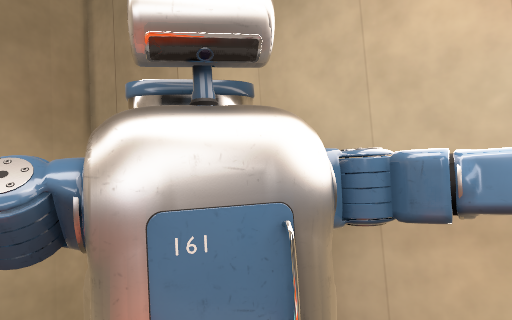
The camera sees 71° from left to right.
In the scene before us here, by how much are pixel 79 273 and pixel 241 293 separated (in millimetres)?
1095

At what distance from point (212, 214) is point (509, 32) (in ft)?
2.368

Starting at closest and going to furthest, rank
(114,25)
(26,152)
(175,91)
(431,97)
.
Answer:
(175,91) → (431,97) → (26,152) → (114,25)

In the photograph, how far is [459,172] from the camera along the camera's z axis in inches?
19.36

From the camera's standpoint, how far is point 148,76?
1.253 meters

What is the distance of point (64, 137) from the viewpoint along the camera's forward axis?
130.3cm

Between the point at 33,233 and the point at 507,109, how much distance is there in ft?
2.804

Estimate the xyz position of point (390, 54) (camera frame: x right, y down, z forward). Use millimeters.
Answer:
(316, -248, 853)

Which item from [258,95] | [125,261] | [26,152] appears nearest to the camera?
[125,261]

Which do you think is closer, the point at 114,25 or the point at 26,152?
the point at 26,152

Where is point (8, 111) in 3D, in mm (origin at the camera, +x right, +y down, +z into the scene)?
(-785, -154, 1150)

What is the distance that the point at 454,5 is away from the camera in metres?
0.789

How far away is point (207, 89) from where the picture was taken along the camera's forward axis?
550mm

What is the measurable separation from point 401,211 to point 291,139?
203mm

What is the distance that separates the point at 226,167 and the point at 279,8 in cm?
71.2

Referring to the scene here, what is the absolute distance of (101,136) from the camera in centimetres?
44.4

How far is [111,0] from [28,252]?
1.194 metres

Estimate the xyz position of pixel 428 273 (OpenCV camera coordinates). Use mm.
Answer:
(379, 249, 796)

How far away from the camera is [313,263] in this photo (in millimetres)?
468

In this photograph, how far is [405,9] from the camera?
2.755 ft

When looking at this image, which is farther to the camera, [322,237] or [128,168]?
[322,237]

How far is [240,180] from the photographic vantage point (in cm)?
44.7

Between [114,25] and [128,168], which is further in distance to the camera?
[114,25]
